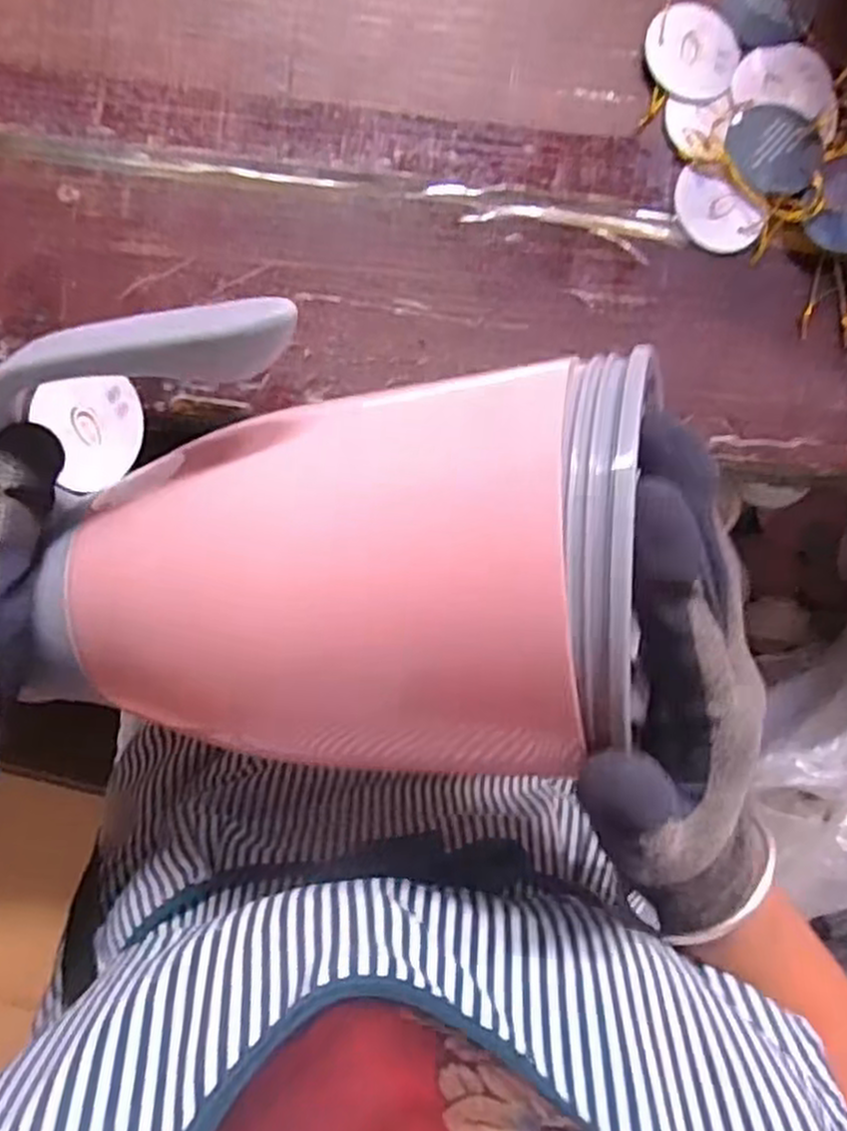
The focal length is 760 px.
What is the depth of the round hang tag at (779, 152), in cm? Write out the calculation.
Opposite edges: (724, 151), (823, 151)
Physical span ≈ 5.5 cm
Span in pixels = 823 - 724 = 99 px
Depth = focal length · physical span / span in pixels = 760 · 5.5 / 99 = 42.2 cm
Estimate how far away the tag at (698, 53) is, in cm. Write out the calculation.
Opposite edges: (692, 1), (692, 104)
Physical span ≈ 5.6 cm
Span in pixels = 104 - 1 = 103 px
Depth = focal length · physical span / span in pixels = 760 · 5.6 / 103 = 41.3 cm
